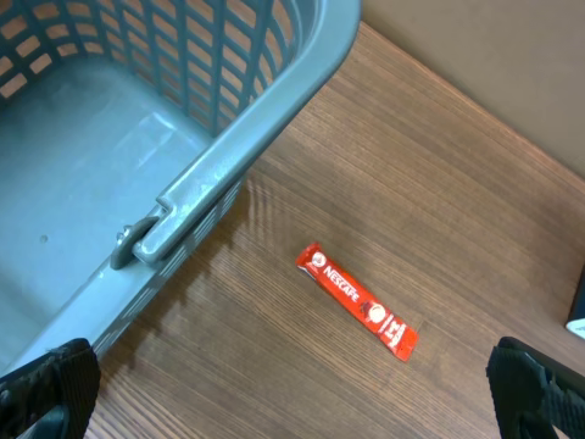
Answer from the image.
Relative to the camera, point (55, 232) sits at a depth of 38.4 cm.
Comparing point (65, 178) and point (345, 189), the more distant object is point (345, 189).
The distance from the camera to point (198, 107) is 39.4 cm.
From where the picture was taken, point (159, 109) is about 42.8 cm away.
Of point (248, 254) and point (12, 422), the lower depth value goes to point (12, 422).
